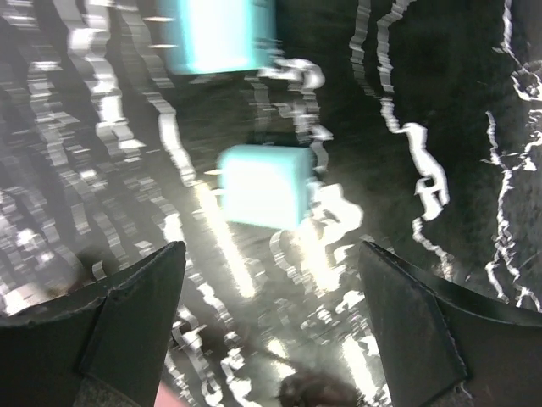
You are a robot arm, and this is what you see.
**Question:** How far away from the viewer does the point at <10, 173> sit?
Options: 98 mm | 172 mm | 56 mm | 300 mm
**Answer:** 300 mm

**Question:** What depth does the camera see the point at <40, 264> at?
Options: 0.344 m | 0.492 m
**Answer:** 0.344 m

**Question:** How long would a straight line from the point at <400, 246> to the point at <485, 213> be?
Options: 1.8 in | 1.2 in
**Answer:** 1.8 in

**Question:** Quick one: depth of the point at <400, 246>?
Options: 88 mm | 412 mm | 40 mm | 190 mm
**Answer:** 190 mm

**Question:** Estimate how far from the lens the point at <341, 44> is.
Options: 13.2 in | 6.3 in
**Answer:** 6.3 in

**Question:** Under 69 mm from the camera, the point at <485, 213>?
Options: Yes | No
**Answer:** No

